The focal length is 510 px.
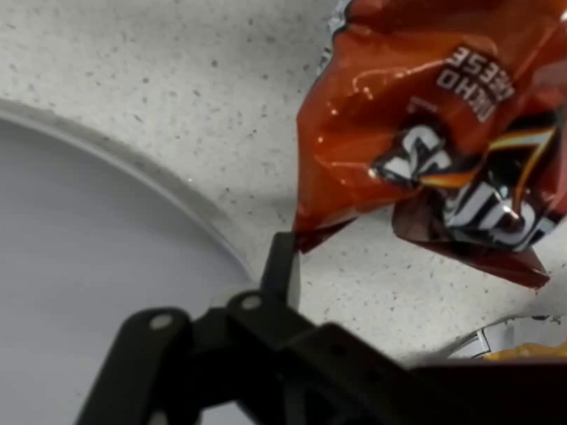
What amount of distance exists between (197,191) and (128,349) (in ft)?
0.377

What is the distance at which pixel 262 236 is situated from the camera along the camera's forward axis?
0.219m

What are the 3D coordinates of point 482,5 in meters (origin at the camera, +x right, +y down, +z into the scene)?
(0.045, -0.047, 0.110)

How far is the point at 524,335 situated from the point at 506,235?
0.382ft

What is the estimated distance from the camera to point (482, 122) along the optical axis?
11.4 cm

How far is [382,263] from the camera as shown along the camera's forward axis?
0.716ft

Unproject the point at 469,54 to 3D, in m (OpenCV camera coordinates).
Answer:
(0.042, -0.036, 0.111)

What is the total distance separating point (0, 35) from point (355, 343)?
167 millimetres

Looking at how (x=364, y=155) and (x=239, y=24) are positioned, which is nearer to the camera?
(x=364, y=155)

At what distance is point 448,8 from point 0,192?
18.9 cm

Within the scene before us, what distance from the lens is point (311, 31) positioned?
168 millimetres

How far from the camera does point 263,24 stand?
0.169 metres

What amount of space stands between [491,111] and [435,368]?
0.059m

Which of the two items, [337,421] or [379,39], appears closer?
[337,421]

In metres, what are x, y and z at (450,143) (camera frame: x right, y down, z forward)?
(0.040, -0.017, 0.119)

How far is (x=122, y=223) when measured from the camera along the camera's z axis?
22.1 cm

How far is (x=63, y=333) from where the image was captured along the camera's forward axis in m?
0.265

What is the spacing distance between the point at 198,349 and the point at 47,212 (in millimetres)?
142

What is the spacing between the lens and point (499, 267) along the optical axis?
6.12 inches

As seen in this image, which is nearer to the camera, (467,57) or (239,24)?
(467,57)

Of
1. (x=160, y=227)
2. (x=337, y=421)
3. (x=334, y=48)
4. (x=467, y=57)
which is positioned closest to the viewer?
(x=337, y=421)

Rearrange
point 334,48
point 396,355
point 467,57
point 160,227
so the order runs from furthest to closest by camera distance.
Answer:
point 396,355 > point 160,227 > point 334,48 > point 467,57

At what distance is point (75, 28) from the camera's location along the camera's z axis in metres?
0.180
